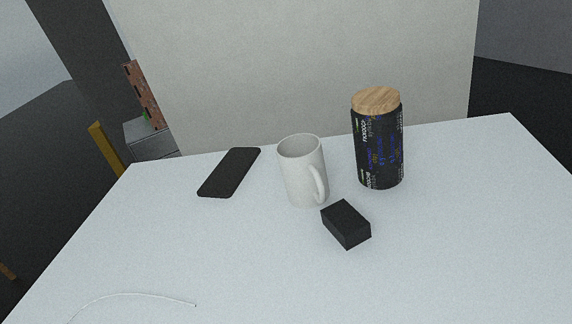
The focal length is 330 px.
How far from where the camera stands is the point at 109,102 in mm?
2121

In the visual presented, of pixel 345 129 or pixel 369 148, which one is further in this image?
pixel 345 129

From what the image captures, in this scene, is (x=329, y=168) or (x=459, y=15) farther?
(x=459, y=15)

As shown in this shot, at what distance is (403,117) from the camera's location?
0.910 meters

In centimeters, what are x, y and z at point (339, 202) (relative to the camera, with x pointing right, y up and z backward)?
(8.0, -6.1, -48.6)

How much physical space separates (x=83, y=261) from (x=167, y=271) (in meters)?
0.171

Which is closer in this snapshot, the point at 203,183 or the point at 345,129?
the point at 203,183

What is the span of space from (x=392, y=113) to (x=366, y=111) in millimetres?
37

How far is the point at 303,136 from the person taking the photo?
1.748 ft

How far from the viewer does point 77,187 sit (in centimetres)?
237.9

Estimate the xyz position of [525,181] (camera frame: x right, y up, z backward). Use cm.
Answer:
(35.2, -2.9, -48.0)

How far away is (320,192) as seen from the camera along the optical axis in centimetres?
47.2

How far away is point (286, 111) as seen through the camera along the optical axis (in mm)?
934

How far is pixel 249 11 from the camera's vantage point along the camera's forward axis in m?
0.787

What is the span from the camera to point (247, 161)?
67.4cm

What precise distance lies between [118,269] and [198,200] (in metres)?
0.171

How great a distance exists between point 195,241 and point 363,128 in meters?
0.318
